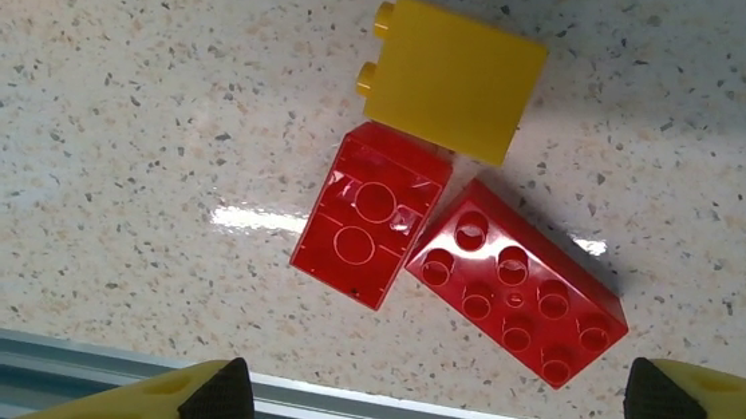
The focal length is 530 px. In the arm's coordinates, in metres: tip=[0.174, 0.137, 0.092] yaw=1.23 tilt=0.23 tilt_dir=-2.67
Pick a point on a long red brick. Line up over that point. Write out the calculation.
Long red brick: at (516, 300)
Going straight down, the gripper lands at: (474, 245)
Gap right in the picture ≈ 0.013 m
Gap up in the picture ≈ -0.018 m
Picture right, in the arm's axes = (cos(yaw), sin(yaw)) = (cos(1.23), sin(1.23)) = (0.334, 0.942)
Picture up, in the arm's axes = (-sin(yaw), cos(yaw)) = (-0.942, 0.334)
Move = gap right · picture right + gap up · picture up = 0.013 · (0.334, 0.942) + (-0.018) · (-0.942, 0.334) = (0.021, 0.006) m
Target = tip + move = (0.174, 0.137) + (0.021, 0.006) = (0.195, 0.143) m
Distance to move = √(0.021² + 0.006²) = 0.022 m
Lined up already (within 0.02 m)? 0.022 ≥ 0.02, so no
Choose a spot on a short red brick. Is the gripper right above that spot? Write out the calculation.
Short red brick: at (368, 216)
Going straight down, the gripper lands at: (474, 245)
Gap right in the picture ≈ -0.031 m
Gap up in the picture ≈ 0.008 m
Picture right, in the arm's axes = (cos(yaw), sin(yaw)) = (cos(1.23), sin(1.23)) = (0.334, 0.942)
Picture up, in the arm's axes = (-sin(yaw), cos(yaw)) = (-0.942, 0.334)
Move = gap right · picture right + gap up · picture up = -0.031 · (0.334, 0.942) + 0.008 · (-0.942, 0.334) = (-0.018, -0.027) m
Target = tip + move = (0.174, 0.137) + (-0.018, -0.027) = (0.156, 0.110) m
Distance to move = √((-0.018)² + (-0.027)²) = 0.032 m
Lined up (within 0.02 m)? 0.032 ≥ 0.02, so no
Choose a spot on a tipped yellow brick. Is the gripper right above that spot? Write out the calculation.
Tipped yellow brick: at (456, 76)
Going straight down, the gripper lands at: (474, 245)
Gap right in the picture ≈ -0.004 m
Gap up in the picture ≈ 0.050 m
Picture right, in the arm's axes = (cos(yaw), sin(yaw)) = (cos(1.23), sin(1.23)) = (0.334, 0.942)
Picture up, in the arm's axes = (-sin(yaw), cos(yaw)) = (-0.942, 0.334)
Move = gap right · picture right + gap up · picture up = -0.004 · (0.334, 0.942) + 0.050 · (-0.942, 0.334) = (-0.048, 0.013) m
Target = tip + move = (0.174, 0.137) + (-0.048, 0.013) = (0.126, 0.150) m
Distance to move = √((-0.048)² + 0.013²) = 0.050 m
Lined up (within 0.02 m)? 0.050 ≥ 0.02, so no
